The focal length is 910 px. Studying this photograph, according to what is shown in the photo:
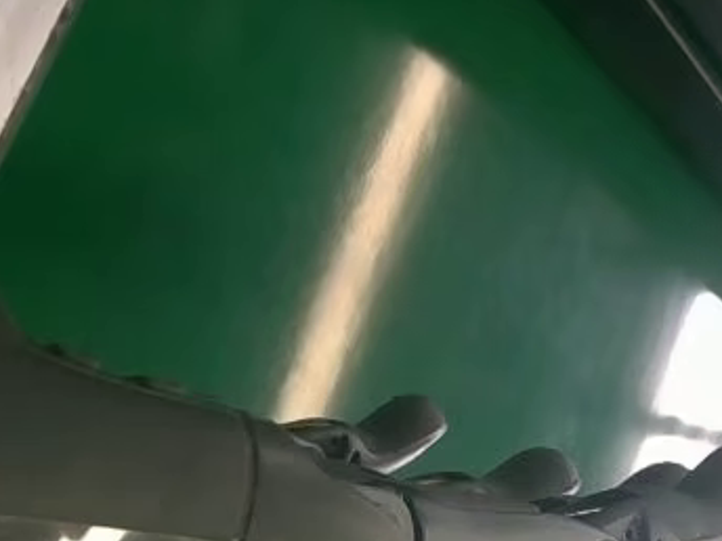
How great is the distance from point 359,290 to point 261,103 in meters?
0.077

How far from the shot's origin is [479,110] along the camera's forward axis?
1.161ft

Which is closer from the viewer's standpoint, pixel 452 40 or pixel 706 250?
pixel 452 40

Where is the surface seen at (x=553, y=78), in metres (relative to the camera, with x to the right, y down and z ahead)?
(0.082, -0.082, 0.377)

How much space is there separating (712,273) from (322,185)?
0.898ft

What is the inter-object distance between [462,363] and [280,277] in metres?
0.099

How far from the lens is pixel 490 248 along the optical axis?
37.1cm

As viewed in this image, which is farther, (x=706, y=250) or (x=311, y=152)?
(x=706, y=250)

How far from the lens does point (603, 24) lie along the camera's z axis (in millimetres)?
358

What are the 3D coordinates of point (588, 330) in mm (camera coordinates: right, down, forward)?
(109, 29, 424)

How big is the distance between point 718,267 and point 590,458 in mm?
139

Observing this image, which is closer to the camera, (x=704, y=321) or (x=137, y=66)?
(x=137, y=66)

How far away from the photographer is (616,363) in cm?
44.2

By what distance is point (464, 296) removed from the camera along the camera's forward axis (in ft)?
1.202

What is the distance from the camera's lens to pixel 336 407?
0.335m

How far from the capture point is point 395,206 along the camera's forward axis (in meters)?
0.337

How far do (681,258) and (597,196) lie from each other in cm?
8.7

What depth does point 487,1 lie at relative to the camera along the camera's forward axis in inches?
13.64

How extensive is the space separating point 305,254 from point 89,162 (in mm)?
78

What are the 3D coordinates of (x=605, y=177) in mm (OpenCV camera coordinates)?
(115, -44, 411)

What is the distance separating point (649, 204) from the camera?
17.24 inches
